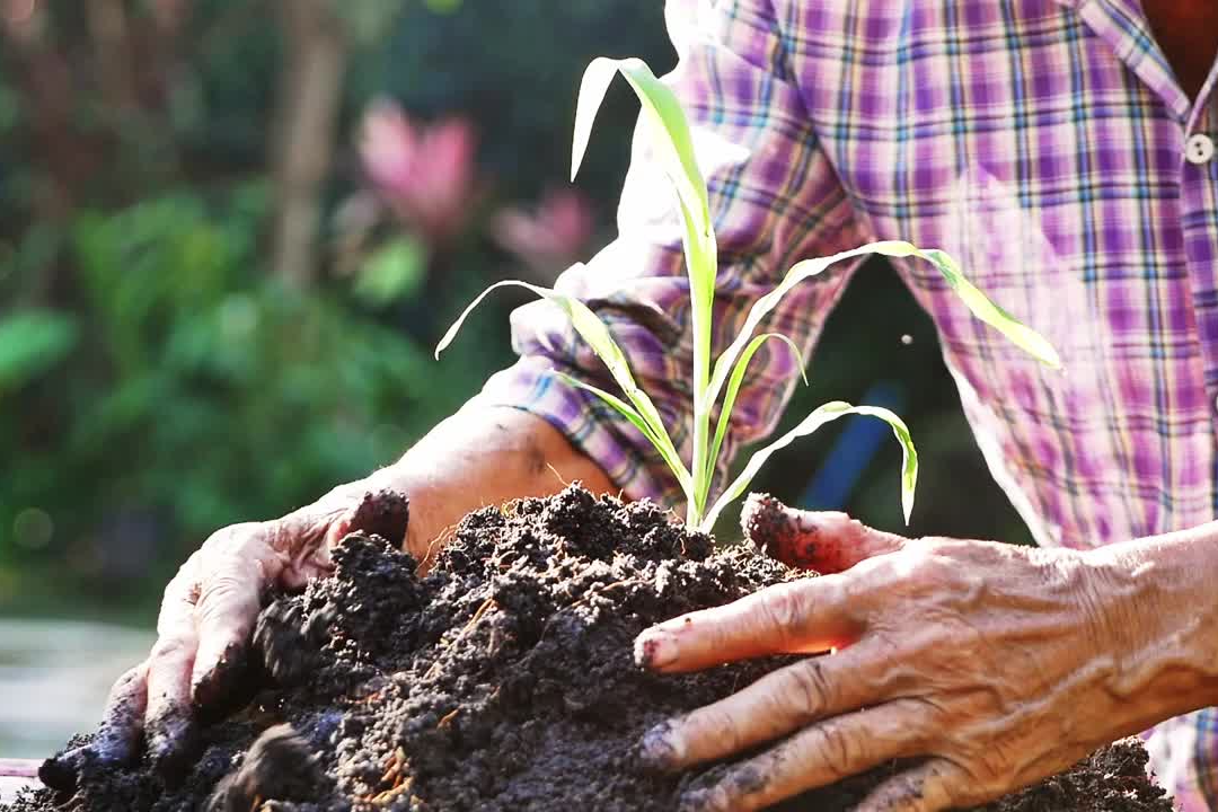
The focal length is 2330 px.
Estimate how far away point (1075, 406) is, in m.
1.01
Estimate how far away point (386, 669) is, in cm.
78.7
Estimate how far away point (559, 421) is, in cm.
94.5
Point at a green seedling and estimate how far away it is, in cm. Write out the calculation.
Location: (704, 297)
Edge pixels: (573, 132), (911, 504)
Apparent span = √((911 - 573)² + (504 - 132)²) = 503 px
Physical span ≈ 18.5 cm
Depth = focal length × physical span / apparent span = 2330 × 18.5 / 503 = 85.7 cm
